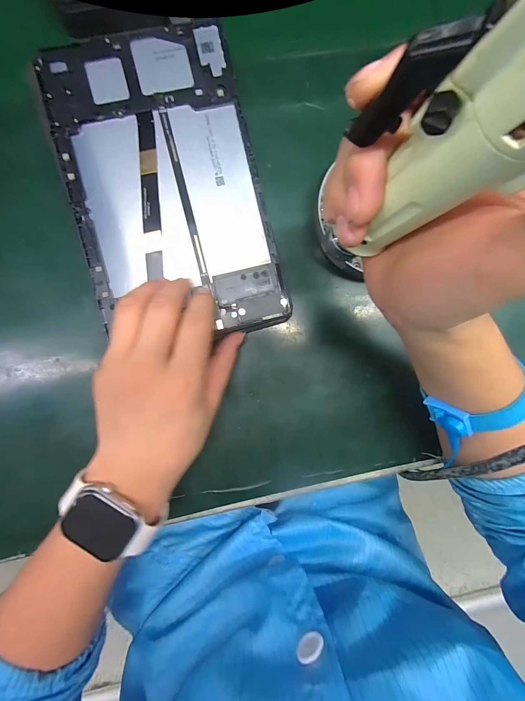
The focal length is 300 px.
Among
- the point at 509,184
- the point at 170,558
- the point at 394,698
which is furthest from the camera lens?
the point at 170,558

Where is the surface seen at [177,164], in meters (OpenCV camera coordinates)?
(-0.068, -0.149, 0.245)

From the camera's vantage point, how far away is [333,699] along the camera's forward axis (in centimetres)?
17.3

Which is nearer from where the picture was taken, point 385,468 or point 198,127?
point 198,127

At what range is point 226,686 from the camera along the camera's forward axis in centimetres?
19.6

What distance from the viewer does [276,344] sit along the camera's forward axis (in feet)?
0.953

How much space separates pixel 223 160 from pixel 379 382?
236 millimetres

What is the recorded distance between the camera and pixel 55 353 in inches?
10.50

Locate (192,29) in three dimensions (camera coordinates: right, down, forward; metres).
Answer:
(-0.055, -0.254, 0.241)

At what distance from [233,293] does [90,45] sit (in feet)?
0.714

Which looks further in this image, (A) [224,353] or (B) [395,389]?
(B) [395,389]

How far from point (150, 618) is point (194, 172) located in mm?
415

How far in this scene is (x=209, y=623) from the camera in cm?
26.7

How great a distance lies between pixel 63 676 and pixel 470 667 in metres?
0.267

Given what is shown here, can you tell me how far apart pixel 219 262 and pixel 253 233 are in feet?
0.123

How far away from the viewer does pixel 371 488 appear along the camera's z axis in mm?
409

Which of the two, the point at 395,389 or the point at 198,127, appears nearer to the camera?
the point at 198,127

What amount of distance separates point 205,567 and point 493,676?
0.766ft

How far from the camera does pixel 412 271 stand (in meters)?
0.148

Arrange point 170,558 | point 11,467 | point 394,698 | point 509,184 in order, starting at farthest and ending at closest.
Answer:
point 170,558
point 11,467
point 394,698
point 509,184

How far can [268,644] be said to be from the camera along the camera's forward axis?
0.221 m

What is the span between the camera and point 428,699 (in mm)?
168

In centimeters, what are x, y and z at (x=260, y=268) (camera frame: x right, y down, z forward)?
(-0.2, -6.8, 25.2)
